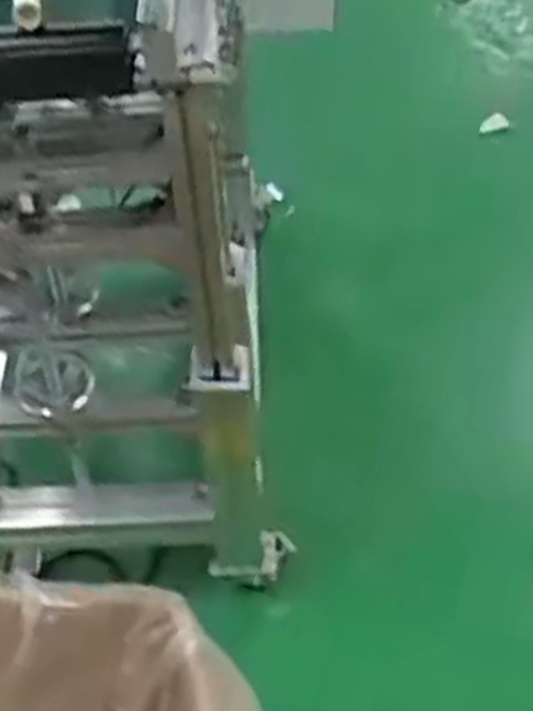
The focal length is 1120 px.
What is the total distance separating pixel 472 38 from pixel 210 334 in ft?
5.321

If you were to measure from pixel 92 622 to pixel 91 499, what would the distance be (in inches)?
25.16

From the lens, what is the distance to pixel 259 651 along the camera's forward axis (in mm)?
1739

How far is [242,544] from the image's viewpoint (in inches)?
60.45

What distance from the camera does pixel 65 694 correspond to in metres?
0.864

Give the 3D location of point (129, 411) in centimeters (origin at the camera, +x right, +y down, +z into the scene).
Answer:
(-16.7, 6.9, 135.3)

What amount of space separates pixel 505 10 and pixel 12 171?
1.727m

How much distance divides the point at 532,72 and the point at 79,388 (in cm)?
159.1

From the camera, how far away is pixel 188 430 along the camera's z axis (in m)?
1.349

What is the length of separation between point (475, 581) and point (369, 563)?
0.168 meters

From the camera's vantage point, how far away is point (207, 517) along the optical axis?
4.696 ft

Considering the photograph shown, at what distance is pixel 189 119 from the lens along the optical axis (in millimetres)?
994

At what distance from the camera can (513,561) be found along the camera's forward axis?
1.741 metres

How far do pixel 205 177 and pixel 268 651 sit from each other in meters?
0.919

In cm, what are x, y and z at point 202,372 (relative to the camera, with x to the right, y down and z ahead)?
(-7.2, 1.9, 125.9)

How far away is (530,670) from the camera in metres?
1.756

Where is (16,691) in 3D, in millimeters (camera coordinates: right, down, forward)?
(-193, 259, 854)

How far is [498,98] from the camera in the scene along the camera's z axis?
2.441 m
